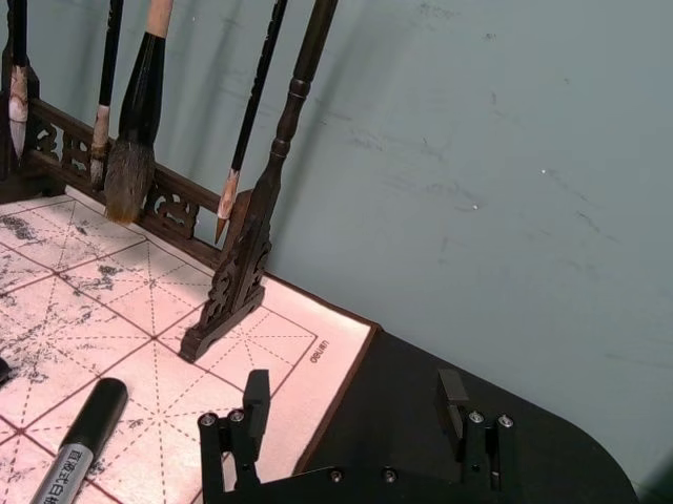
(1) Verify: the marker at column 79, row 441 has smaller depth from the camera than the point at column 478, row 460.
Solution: No
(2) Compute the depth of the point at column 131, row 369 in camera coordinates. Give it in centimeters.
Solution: Somewhere near 28.4 cm.
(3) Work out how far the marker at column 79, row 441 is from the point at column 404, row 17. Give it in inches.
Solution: About 15.0 in, straight-line.
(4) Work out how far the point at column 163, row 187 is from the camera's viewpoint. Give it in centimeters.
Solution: That's 32.8 cm.
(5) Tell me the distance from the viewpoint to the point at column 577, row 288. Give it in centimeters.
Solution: Roughly 38.0 cm from the viewpoint.
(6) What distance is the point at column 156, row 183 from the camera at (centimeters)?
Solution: Estimated at 32.8 cm.
